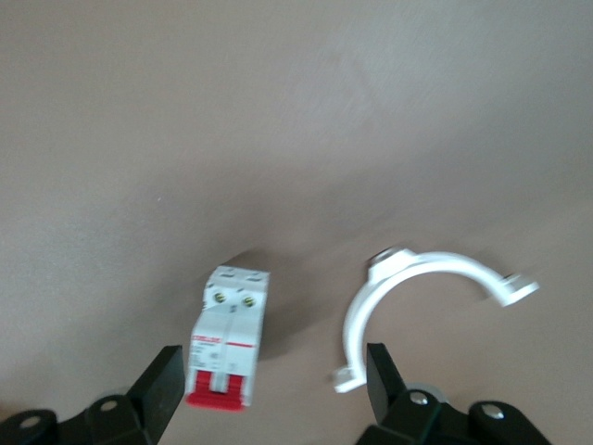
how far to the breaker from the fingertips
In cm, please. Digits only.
4.6
